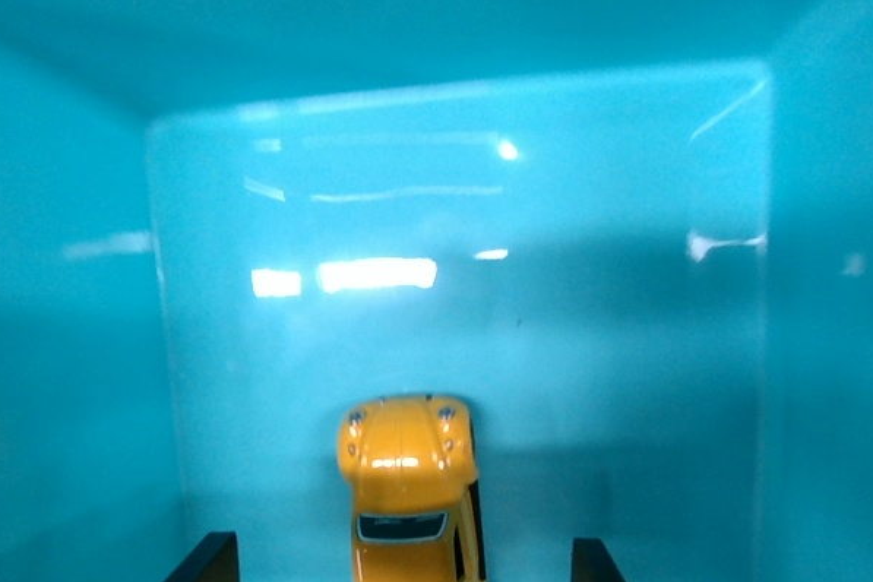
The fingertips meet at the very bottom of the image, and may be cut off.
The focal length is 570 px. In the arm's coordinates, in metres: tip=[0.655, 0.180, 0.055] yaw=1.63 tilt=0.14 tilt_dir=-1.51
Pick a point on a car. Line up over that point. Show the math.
Car: at (405, 458)
Spot straight below the gripper: (417, 544)
Gap right in the picture ≈ -0.006 m
Gap up in the picture ≈ 0.024 m
Picture right, in the arm's axes = (cos(yaw), sin(yaw)) = (cos(1.63), sin(1.63)) = (-0.059, 0.998)
Picture up, in the arm's axes = (-sin(yaw), cos(yaw)) = (-0.998, -0.059)
Move = gap right × picture right + gap up × picture up = -0.006 × (-0.059, 0.998) + 0.024 × (-0.998, -0.059) = (-0.024, -0.007) m
Target = tip + move = (0.655, 0.180) + (-0.024, -0.007) = (0.631, 0.173) m
Distance to move = √((-0.024)² + (-0.007)²) = 0.025 m
Already lined up (within 0.02 m)? 0.025 ≥ 0.02, so no
